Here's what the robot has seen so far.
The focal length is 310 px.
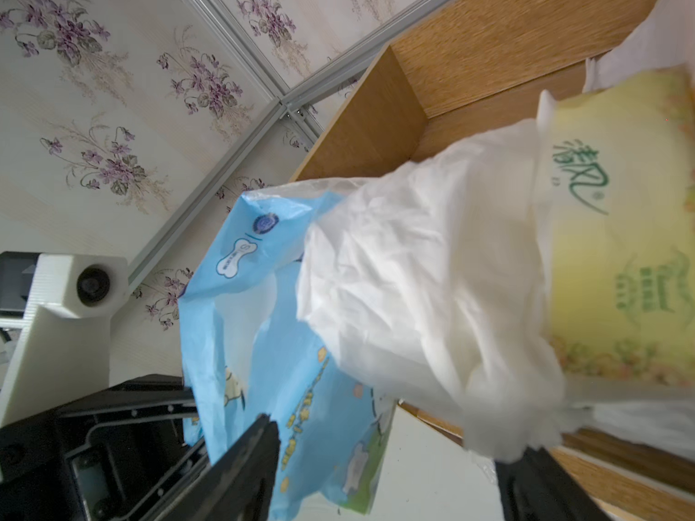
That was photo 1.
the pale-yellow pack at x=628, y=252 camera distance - 3 in.
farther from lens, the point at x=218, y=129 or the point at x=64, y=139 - The point at x=218, y=129.
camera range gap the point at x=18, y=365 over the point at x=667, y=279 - 3 in.
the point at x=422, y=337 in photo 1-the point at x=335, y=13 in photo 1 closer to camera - The point at x=422, y=337 in photo 1.
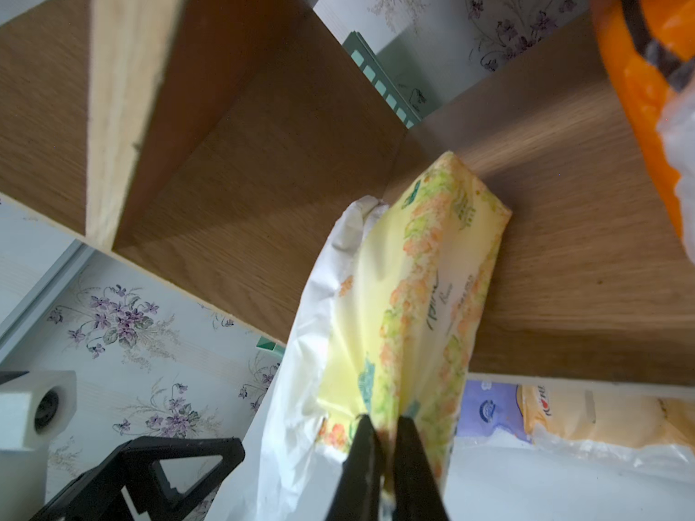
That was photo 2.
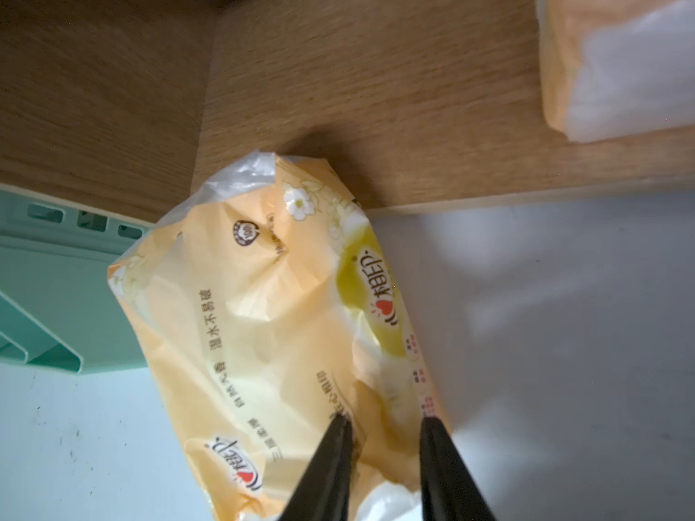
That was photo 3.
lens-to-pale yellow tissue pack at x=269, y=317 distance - 4 in.
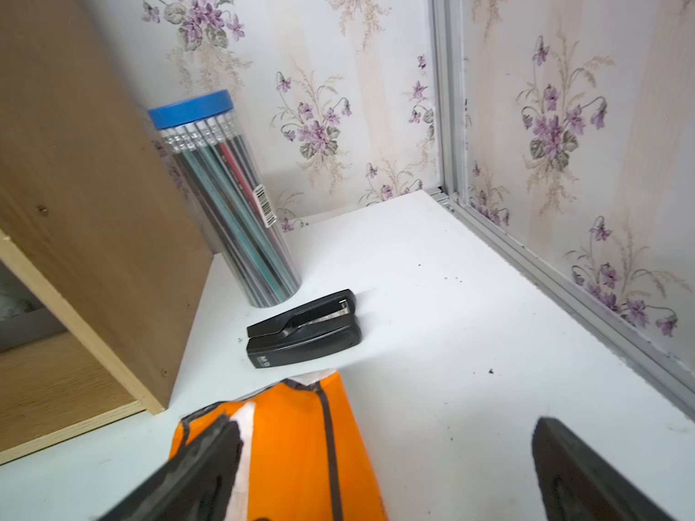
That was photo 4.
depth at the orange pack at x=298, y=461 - 6 in.
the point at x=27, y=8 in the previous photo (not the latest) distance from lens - 6 in.
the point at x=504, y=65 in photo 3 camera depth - 4 in.
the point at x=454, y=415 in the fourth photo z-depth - 8 in.
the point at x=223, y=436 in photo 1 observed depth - 5 in.
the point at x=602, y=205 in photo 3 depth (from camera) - 4 in.
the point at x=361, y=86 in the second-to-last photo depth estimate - 6 in.
